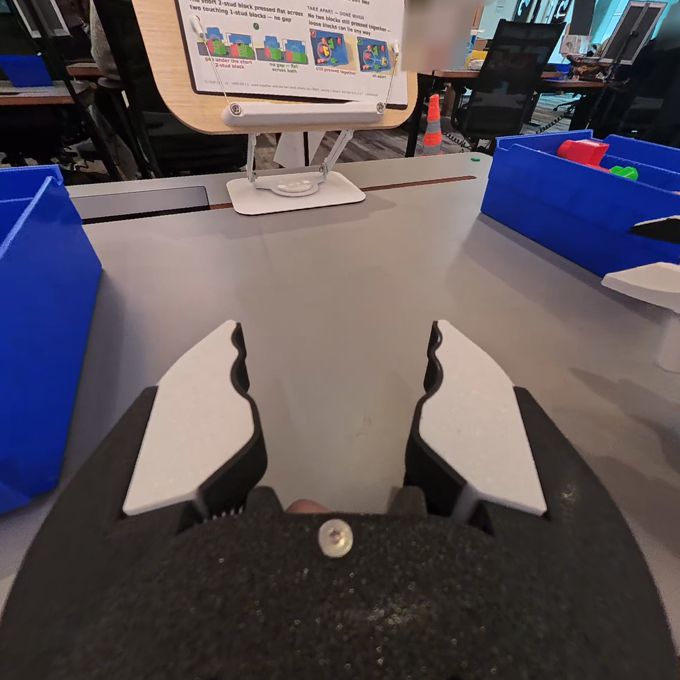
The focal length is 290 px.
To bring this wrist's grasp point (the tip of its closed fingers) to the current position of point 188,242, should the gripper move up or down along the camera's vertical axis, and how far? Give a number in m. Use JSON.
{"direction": "up", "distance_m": 0.121}

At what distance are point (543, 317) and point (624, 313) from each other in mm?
92

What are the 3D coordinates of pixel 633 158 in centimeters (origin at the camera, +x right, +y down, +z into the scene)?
(44.6, -27.6, 43.4)

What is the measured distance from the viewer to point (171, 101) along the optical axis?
0.324 m

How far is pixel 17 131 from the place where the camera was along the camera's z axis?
1.693m

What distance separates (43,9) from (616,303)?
88.45 inches

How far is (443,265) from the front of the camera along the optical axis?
36.2 cm

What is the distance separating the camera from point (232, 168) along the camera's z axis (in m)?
1.523

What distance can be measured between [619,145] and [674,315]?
480 mm

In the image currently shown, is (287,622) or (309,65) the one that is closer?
(287,622)

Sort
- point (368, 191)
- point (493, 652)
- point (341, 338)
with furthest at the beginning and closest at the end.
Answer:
1. point (368, 191)
2. point (341, 338)
3. point (493, 652)

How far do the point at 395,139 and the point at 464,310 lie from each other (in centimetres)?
445.5

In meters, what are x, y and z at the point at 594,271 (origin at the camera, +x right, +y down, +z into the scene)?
(0.317, -0.085, 0.356)

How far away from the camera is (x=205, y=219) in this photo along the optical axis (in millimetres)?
432

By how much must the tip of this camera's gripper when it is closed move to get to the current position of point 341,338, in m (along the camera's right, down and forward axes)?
(0.003, 0.008, 0.125)

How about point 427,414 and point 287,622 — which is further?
point 427,414

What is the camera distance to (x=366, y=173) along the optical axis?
605 mm

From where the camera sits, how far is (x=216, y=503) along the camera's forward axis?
6.4 cm

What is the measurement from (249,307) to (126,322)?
0.115 m

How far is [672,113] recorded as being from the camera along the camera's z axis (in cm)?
145.9

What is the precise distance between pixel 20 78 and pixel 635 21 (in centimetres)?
398.2

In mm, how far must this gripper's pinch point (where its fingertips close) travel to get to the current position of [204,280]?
245

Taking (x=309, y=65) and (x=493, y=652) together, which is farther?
(x=309, y=65)

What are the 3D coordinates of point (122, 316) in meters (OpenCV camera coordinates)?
(-0.214, -0.023, 0.280)

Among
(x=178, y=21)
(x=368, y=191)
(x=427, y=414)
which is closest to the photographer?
(x=427, y=414)

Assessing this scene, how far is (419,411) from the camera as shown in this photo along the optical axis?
79 millimetres

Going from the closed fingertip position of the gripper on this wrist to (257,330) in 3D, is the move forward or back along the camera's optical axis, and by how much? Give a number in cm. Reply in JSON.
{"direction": "forward", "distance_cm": 12.9}
